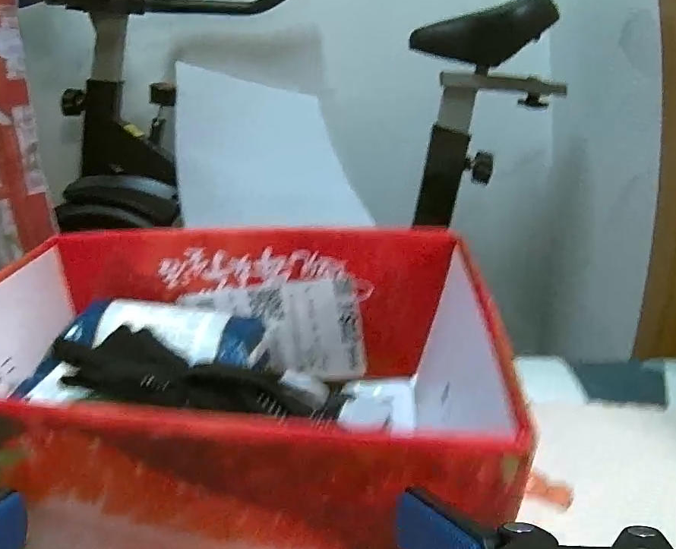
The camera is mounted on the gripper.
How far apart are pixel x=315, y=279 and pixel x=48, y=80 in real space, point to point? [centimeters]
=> 103.4
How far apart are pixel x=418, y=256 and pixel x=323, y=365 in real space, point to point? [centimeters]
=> 10.6
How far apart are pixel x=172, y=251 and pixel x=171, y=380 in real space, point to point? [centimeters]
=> 12.6
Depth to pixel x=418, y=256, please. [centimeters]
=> 37.9
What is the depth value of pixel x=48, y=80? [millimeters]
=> 1096
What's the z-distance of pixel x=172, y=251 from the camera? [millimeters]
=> 395
